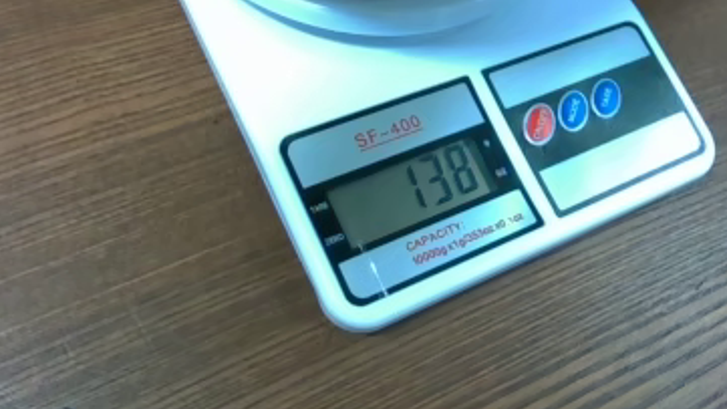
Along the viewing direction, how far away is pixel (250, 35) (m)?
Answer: Approx. 0.209 metres.
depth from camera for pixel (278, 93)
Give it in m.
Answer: Approx. 0.203 metres.
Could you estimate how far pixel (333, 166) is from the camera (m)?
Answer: Approx. 0.197 metres.
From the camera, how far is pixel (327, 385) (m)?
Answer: Approx. 0.191 metres.
